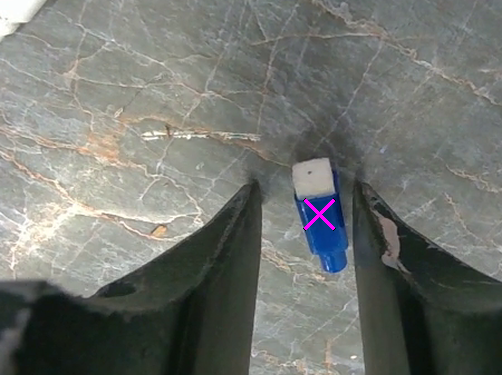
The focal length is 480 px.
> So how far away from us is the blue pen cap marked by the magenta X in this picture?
5.6 in
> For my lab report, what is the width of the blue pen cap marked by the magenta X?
0.5 in
